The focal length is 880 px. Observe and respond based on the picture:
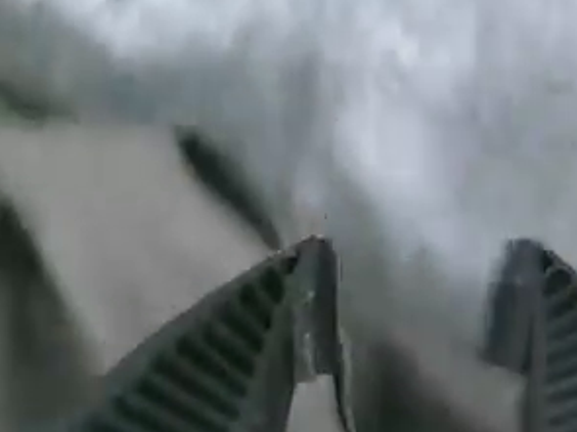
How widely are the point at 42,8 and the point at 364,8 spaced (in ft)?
0.188

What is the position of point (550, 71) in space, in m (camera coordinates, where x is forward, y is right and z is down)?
(0.167, 0.051, -0.028)

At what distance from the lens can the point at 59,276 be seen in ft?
0.542

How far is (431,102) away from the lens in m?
0.168

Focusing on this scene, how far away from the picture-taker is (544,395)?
9.7 cm

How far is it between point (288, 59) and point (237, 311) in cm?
6.5

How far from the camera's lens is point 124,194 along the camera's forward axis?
160 millimetres

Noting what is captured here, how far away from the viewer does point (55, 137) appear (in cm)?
15.8

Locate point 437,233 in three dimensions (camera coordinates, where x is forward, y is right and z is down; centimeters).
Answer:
(17.6, 3.0, 0.4)

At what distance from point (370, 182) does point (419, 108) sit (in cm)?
1.8

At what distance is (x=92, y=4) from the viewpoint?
161mm

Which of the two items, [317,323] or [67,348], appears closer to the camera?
[317,323]

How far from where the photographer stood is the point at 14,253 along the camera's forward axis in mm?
167

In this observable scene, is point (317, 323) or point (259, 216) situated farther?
point (259, 216)

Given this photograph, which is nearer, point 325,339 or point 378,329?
point 325,339

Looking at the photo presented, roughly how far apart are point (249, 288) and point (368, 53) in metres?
0.063

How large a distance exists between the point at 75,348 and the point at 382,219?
6.1cm

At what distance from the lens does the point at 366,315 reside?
0.583 feet

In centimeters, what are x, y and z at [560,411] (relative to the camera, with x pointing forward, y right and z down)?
(9.4, 2.9, 2.1)

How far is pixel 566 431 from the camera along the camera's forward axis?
9.1 cm

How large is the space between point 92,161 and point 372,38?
0.180ft
